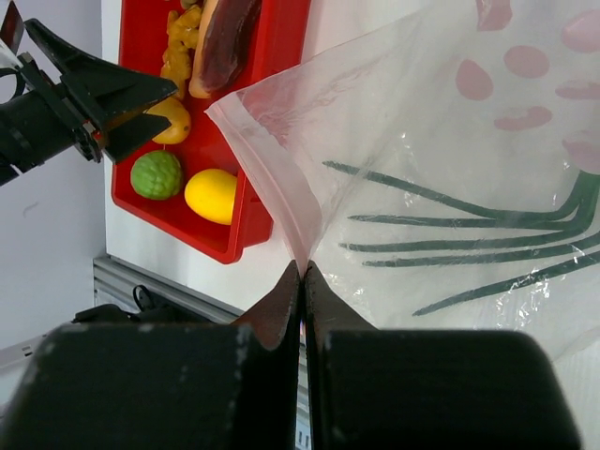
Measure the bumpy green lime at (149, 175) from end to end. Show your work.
Actual size: about 7.3 cm
Opposite edges: (130, 175), (183, 175)
Size in pixels = 183 - 130 = 53 px
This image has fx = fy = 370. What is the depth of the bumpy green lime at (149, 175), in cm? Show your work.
Depth = focal length * actual size / size in pixels = 370 * 7.3 / 53 = 51.0 cm
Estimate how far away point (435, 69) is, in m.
0.341
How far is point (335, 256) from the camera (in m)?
0.422
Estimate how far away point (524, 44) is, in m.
0.298
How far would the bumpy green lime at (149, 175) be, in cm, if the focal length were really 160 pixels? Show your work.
Depth = focal length * actual size / size in pixels = 160 * 7.3 / 53 = 22.0 cm
